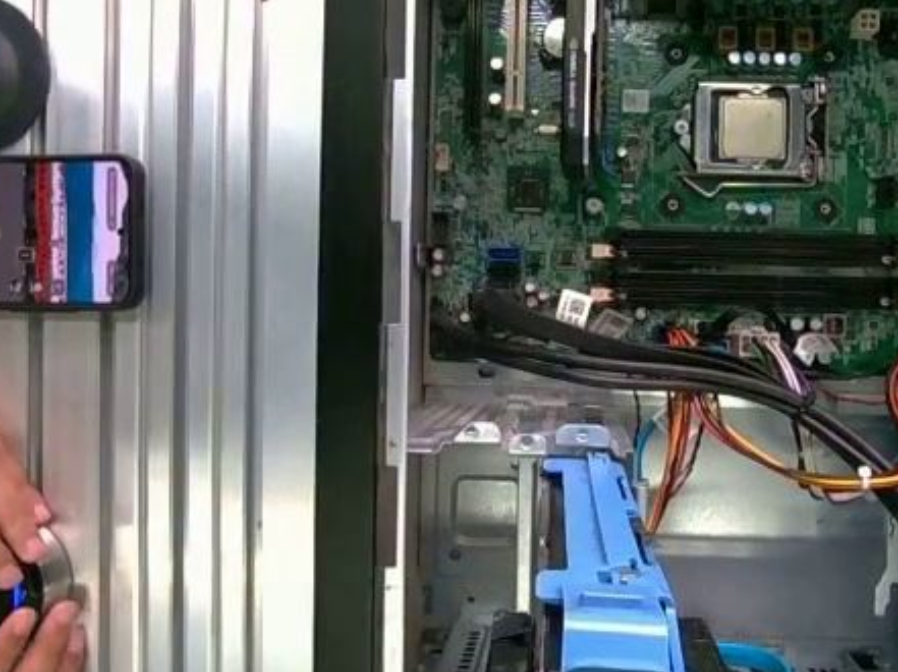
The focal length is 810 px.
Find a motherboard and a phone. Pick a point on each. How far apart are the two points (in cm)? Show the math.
Motherboard: at (681, 137), depth: about 39.5 cm
Phone: at (7, 231), depth: about 41.1 cm
Difference in the image plane: about 34.7 cm
Depth difference = 41.1 - 39.5 = 1.6 cm
Total distance = sqrt(difference in the image plane^2 + depth difference^2) = sqrt(34.7^2 + 1.6^2) = 34.7 cm
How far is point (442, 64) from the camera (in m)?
0.399
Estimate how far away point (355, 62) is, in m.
0.242
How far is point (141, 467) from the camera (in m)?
0.425
